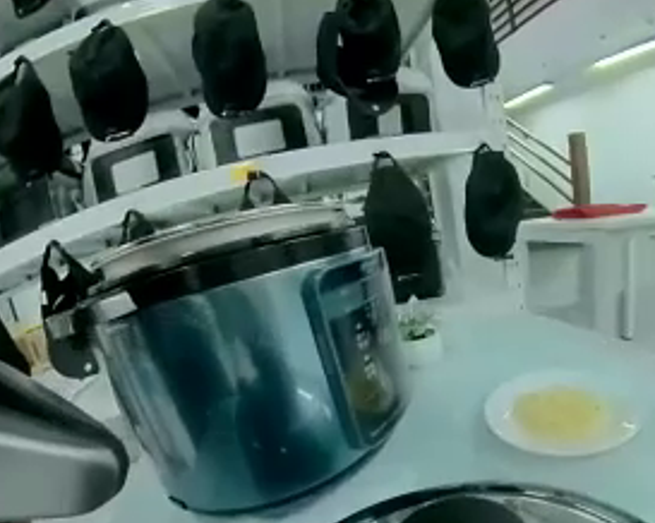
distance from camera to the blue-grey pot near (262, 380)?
0.227 m
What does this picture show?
A large shiny cooker stands on a pale table near a white plate of yellow food, with black bags hanging from white shelves behind.
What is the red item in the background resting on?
The red item is resting on a white table.
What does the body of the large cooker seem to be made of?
Shiny metal
